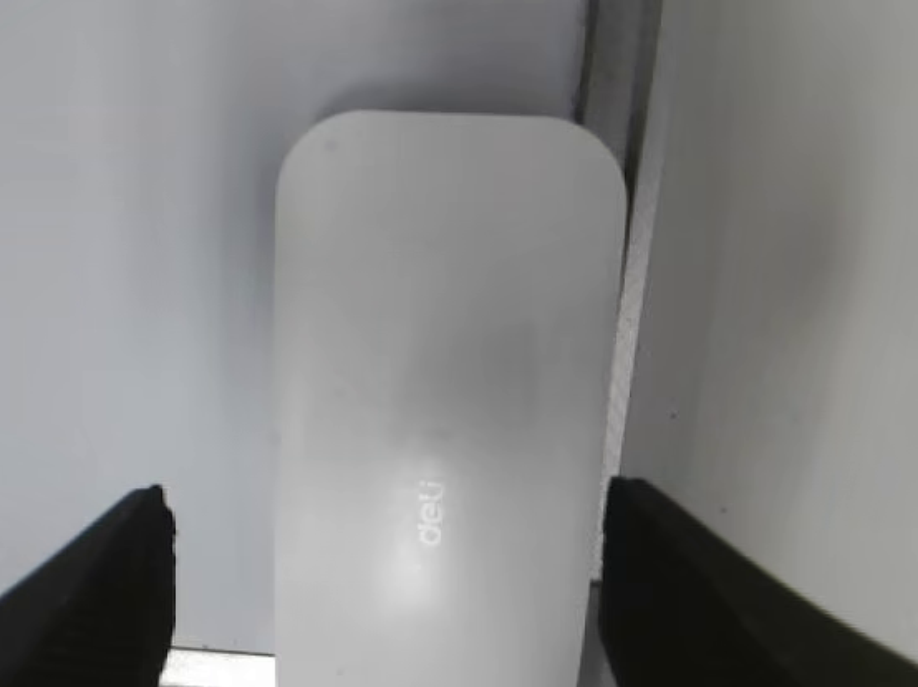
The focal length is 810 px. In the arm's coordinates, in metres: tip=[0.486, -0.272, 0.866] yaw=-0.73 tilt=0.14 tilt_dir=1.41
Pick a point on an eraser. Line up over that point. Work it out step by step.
Eraser: at (436, 414)
Spot straight below the gripper: (393, 451)
Error right in the image ≈ 0.008 m
Error up in the image ≈ 0.007 m
Image right, in the arm's axes = (cos(yaw), sin(yaw)) = (cos(-0.73), sin(-0.73)) = (0.745, -0.667)
Image up, in the arm's axes = (-sin(yaw), cos(yaw)) = (0.667, 0.745)
Move = error right × image right + error up × image up = 0.008 × (0.745, -0.667) + 0.007 × (0.667, 0.745) = (0.011, 0.000) m
Target = tip + move = (0.486, -0.272) + (0.011, 0.000) = (0.497, -0.272) m
Length of the move = √(0.011² + 0.000²) = 0.011 m
Already lined up (within 0.02 m)? 0.011 < 0.02, so yes
